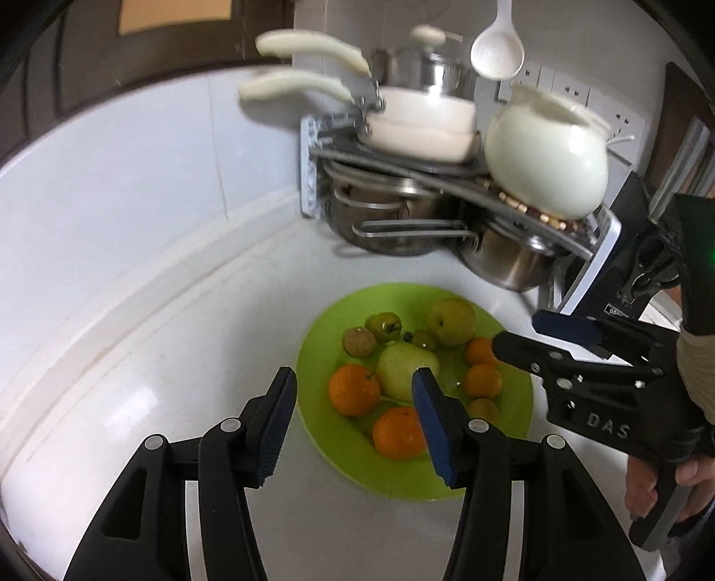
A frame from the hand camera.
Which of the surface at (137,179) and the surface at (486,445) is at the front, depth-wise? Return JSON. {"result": "surface at (486,445)"}
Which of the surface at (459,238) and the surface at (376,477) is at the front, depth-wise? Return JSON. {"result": "surface at (376,477)"}
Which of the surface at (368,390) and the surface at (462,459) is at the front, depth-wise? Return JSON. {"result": "surface at (462,459)"}
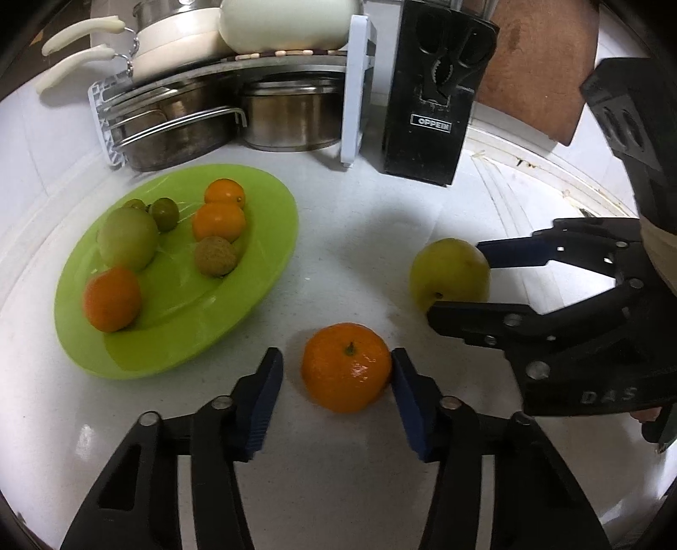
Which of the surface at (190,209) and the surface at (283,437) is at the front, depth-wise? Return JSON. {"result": "surface at (283,437)"}
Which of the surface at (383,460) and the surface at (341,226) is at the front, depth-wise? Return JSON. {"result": "surface at (383,460)"}
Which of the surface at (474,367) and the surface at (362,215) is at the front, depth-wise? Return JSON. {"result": "surface at (474,367)"}
